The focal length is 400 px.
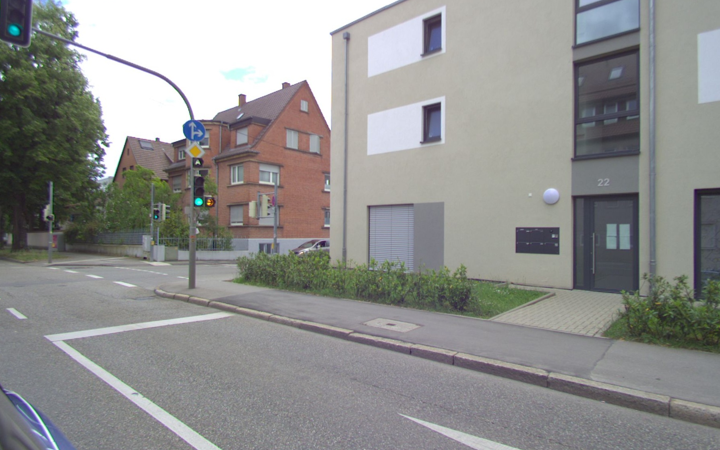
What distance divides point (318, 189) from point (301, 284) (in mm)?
21996

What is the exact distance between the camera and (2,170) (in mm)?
26438

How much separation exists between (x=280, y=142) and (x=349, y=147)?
1502 centimetres

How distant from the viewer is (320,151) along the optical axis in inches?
1276

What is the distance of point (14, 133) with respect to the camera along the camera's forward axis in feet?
81.4

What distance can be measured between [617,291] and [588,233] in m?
1.52

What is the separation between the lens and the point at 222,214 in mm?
29600

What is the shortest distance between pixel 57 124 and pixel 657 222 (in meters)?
34.7

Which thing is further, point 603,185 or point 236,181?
point 236,181

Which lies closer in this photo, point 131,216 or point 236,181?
point 236,181

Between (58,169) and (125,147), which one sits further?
(125,147)

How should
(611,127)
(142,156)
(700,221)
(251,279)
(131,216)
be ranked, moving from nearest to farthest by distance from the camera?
(700,221)
(251,279)
(611,127)
(131,216)
(142,156)

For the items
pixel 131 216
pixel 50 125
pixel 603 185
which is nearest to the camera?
pixel 603 185

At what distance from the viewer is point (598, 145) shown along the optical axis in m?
10.1

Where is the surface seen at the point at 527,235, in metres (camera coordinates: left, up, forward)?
(-4.62, -0.28, 11.09)

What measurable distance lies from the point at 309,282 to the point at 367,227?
5.18m

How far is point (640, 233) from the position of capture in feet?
31.3

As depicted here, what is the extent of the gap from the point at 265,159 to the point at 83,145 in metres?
12.7

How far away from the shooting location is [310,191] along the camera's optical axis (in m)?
31.5

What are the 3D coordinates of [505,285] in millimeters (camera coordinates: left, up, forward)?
(-3622, -1456, 10038)

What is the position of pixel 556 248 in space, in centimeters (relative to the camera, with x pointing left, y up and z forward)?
(-520, -60, 1063)

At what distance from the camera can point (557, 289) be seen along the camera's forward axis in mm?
10050

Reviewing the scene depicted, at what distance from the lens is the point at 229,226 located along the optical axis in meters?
28.9
